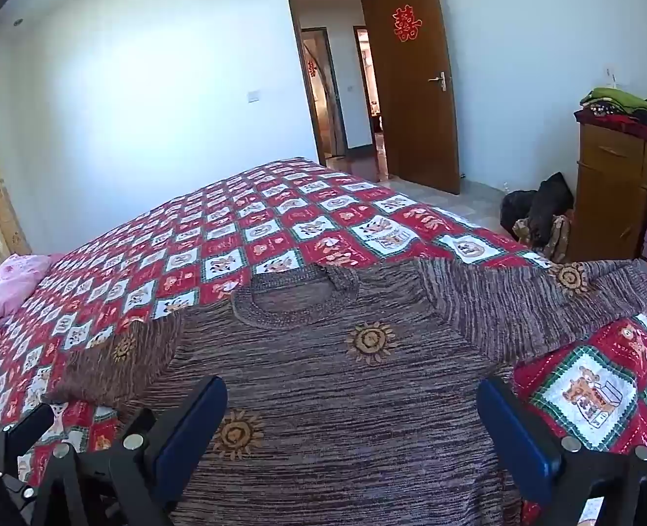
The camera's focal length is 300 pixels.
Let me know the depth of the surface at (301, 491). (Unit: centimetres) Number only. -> 18.5
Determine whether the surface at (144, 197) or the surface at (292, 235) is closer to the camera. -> surface at (292, 235)
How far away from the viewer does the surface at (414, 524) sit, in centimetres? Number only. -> 14.7
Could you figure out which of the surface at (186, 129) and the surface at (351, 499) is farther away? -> surface at (186, 129)
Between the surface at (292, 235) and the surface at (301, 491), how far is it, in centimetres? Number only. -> 46.7
